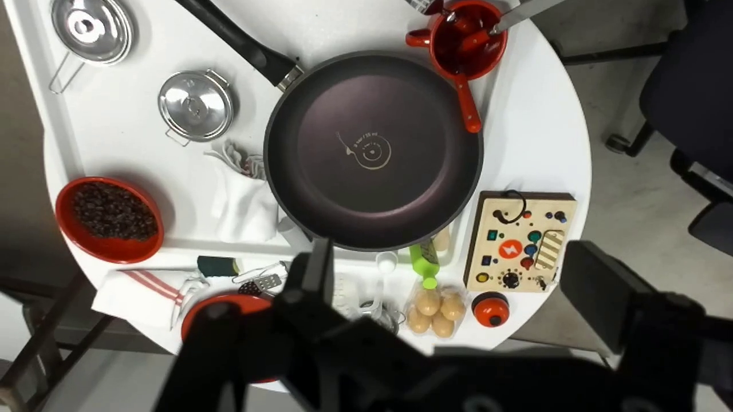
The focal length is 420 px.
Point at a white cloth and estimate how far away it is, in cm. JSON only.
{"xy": [144, 296], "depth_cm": 76.9}
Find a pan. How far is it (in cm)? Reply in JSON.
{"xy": [375, 153], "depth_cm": 65.0}
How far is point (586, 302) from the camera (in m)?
0.14
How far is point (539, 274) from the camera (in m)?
0.72
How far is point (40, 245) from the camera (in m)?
1.68
